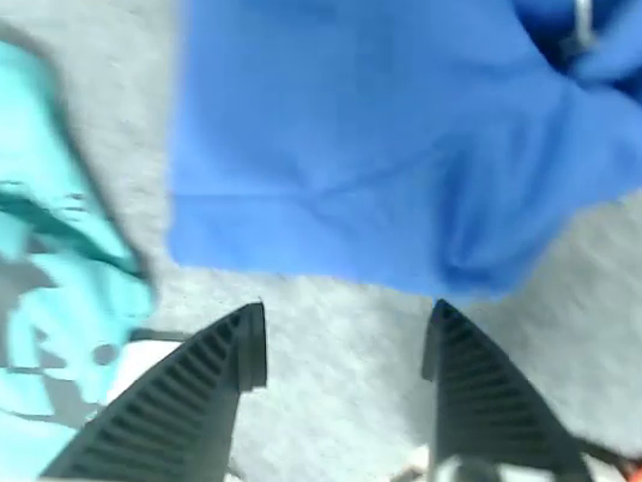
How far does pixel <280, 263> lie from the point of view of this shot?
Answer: Roughly 0.230 m.
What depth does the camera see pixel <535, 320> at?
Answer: I'd estimate 0.233 m.
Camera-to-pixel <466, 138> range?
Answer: Maybe 0.209 m.
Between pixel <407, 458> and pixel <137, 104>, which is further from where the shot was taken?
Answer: Pixel <407, 458>.
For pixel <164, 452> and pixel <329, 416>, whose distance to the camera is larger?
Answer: Pixel <329, 416>, by depth.
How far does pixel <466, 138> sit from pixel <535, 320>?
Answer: About 0.084 m.
